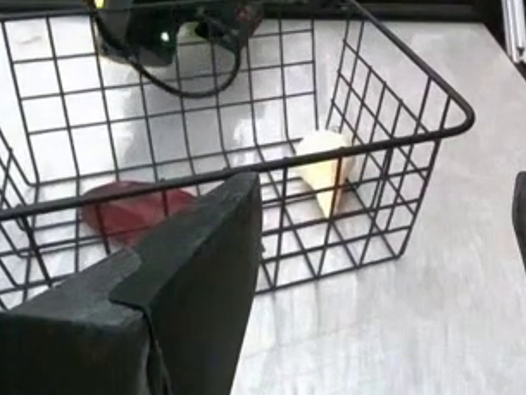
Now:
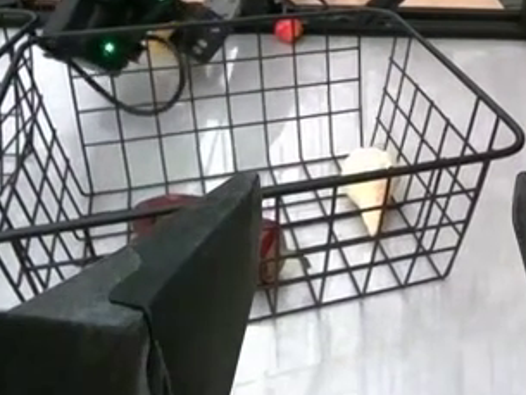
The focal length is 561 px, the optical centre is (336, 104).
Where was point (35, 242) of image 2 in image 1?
out of view
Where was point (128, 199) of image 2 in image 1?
[76, 187]
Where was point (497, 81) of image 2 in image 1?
[452, 64]
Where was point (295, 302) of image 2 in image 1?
hidden
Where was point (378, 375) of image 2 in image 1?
[333, 355]
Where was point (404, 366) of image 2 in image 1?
[359, 346]
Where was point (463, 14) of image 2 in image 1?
out of view
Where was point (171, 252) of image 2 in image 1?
on the gripper
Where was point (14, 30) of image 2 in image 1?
out of view
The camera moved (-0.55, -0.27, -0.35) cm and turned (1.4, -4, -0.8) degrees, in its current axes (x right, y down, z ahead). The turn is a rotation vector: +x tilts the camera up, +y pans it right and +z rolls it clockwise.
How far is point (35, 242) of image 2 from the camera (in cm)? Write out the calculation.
Same point in image 1: out of view, so can't triangulate
Depth ≈ 39.1 cm
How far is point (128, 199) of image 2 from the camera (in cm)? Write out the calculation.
Same point in image 1: (76, 187)
Lens distortion: small
With the camera's turn undone = (76, 187) rotated by (-1.4, 4, 0.8) degrees = (120, 195)
Shift in x = 120 - 128 = -8 px, too small to triangulate
Depth ≈ 43.9 cm
